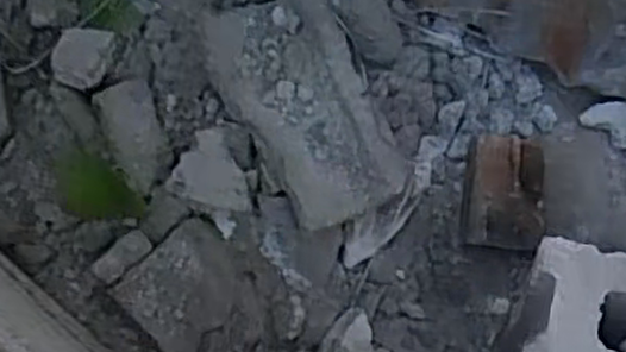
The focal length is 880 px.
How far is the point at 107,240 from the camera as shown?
0.726m

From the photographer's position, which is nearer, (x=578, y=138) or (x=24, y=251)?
(x=24, y=251)

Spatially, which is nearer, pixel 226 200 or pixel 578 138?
pixel 226 200

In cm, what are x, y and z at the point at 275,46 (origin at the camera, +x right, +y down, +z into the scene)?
(-2.9, -10.4, 73.1)

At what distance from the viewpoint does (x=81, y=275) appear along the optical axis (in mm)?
718

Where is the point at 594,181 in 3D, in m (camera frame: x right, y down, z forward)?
(0.260, 0.004, 0.795)

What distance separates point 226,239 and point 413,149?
0.185 m

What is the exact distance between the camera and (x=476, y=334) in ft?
2.460

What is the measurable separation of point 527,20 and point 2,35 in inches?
17.67

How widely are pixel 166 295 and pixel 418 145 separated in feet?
0.841

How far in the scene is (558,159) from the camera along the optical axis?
2.638 ft

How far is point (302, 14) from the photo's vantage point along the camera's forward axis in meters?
0.738

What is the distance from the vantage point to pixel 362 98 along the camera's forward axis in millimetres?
722

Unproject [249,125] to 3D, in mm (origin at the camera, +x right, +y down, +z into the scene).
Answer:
(-51, -40, 726)

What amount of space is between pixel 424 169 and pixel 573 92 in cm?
16.6

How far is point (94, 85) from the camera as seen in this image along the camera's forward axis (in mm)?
745

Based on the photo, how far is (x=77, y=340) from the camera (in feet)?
2.321

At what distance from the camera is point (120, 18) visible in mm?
796

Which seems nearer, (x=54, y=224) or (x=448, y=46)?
(x=54, y=224)

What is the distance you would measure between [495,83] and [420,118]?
3.66 inches

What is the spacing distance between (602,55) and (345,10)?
224 millimetres
